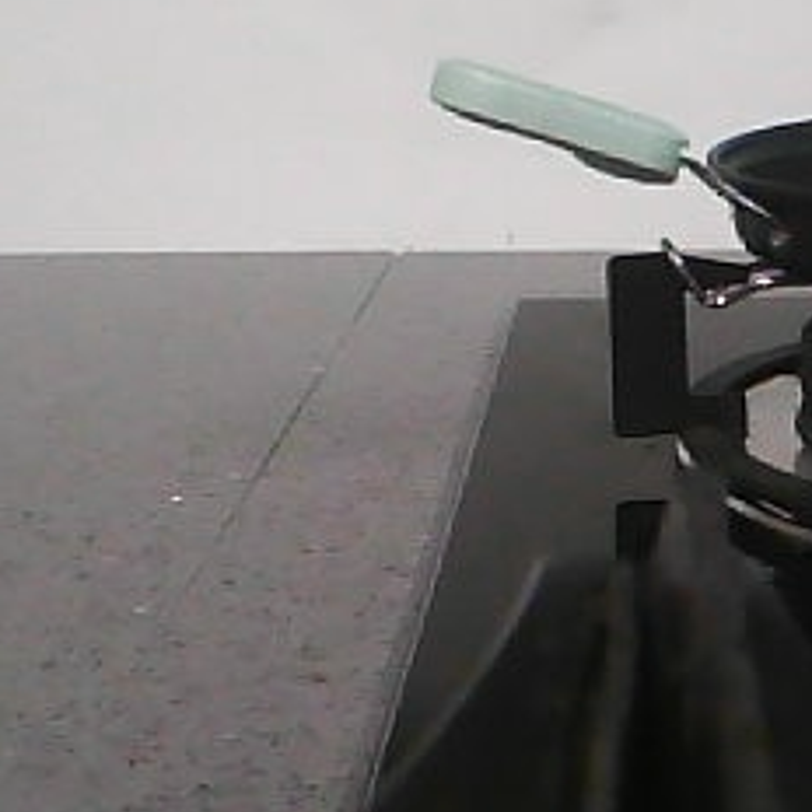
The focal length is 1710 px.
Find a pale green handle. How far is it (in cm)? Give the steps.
Pixel: (617, 138)
Opposite edges: (436, 80), (682, 162)
Apparent span = sqrt((682 - 436)^2 + (162 - 80)^2) = 259 px
Actual span ≈ 6.0 cm
Distance from the camera = focal length * actual span / apparent span = 1710 * 6.0 / 259 = 39.6 cm
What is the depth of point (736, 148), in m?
0.483
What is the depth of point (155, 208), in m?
0.744
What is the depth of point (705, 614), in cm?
11.0
